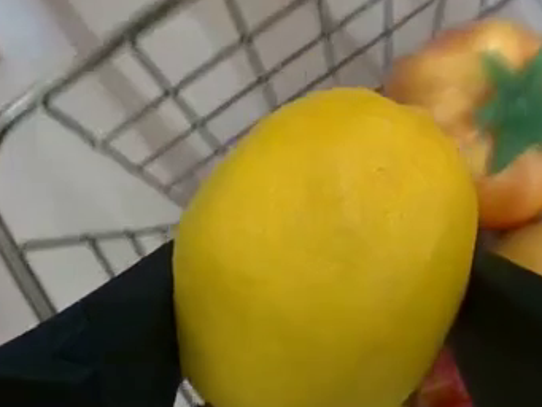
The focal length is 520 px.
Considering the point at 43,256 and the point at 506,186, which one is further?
the point at 43,256

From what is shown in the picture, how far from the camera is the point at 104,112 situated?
26.0cm

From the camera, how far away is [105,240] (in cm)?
25.4

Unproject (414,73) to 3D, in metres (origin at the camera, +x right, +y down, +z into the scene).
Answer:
(0.053, -0.048, 0.192)

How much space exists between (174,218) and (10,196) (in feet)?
0.27

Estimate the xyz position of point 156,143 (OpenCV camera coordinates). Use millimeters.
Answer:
(-56, -29, 257)

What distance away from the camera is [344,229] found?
0.235 ft

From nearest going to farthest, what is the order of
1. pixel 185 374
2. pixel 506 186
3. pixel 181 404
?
pixel 185 374
pixel 506 186
pixel 181 404

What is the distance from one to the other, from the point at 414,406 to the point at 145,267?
107 mm

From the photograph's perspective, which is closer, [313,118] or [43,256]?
[313,118]

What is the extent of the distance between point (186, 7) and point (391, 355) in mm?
231

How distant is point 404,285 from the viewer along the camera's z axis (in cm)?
7.2

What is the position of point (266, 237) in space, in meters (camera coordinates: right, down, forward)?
(-0.001, 0.005, 0.072)

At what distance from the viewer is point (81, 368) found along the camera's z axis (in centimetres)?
6.0

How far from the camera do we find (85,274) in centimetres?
25.3

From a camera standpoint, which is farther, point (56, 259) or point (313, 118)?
point (56, 259)

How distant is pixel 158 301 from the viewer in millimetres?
80

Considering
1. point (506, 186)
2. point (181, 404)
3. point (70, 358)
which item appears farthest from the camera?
point (181, 404)

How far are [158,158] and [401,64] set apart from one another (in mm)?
124

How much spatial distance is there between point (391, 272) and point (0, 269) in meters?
0.24

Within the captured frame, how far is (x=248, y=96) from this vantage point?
256 mm

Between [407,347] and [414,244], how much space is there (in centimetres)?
1.5

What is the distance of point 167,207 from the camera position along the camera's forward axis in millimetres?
253
